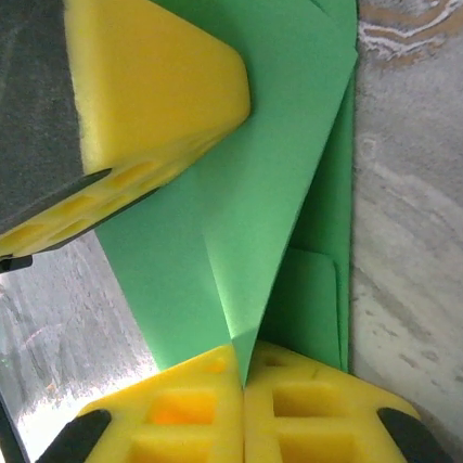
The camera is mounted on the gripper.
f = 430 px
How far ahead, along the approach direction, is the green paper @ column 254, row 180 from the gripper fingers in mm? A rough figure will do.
15 mm ahead.

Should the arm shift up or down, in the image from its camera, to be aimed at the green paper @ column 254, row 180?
It's up.

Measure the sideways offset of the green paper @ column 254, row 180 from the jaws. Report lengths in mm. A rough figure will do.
My estimate is 2 mm right.

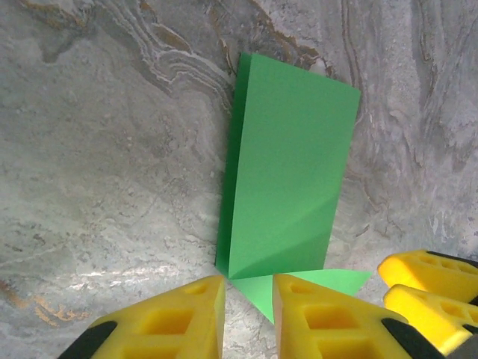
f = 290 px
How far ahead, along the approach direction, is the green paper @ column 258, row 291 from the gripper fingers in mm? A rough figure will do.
47 mm ahead.

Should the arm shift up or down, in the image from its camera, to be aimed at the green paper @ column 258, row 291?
It's down.

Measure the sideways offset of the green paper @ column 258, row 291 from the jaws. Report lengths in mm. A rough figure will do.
My estimate is 6 mm right.

